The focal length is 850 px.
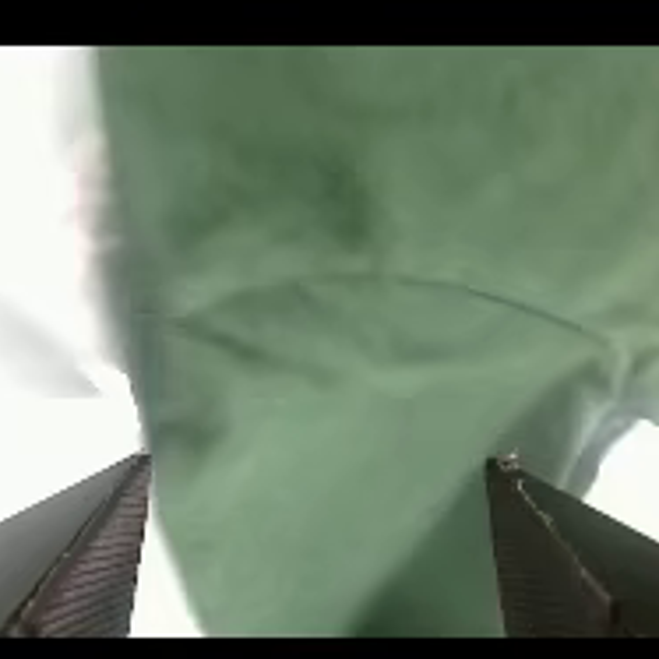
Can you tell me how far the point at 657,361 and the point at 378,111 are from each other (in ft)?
0.53

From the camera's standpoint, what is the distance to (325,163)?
17.1cm

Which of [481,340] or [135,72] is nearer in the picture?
[135,72]

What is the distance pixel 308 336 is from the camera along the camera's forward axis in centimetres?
19.5

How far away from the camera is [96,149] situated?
14.5 centimetres

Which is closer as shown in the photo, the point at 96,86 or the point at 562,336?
the point at 96,86

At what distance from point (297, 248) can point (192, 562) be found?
0.09 meters

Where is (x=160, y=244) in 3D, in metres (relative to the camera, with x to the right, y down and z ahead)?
(-0.032, -0.016, 0.162)

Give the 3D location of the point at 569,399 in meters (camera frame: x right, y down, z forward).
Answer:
(0.076, 0.023, 0.269)

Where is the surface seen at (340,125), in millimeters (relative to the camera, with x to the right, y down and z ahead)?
(2, -40, 168)

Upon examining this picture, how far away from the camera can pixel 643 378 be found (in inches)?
11.27

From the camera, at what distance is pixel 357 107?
168 mm

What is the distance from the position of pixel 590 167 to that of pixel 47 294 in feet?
0.44

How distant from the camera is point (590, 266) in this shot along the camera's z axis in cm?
23.5

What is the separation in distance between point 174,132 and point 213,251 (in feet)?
0.09

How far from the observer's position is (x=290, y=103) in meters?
0.16

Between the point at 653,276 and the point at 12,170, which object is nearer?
the point at 12,170

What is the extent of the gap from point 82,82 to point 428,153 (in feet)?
0.25

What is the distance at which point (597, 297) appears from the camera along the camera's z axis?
24.5cm

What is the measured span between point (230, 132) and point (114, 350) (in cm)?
4.9

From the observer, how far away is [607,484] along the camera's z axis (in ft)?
1.05
